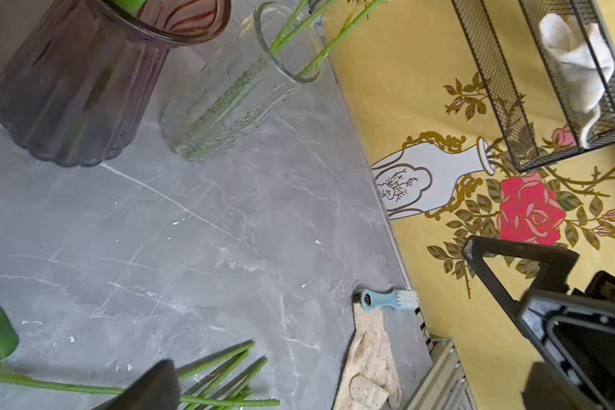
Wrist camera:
left-right and up-down from the tool axis to the purple vase seen at (74, 90): 20.1 cm to the left, 2.6 cm up.
the purple vase seen at (74, 90) along-axis offset from the gripper tips: 19.9 cm.
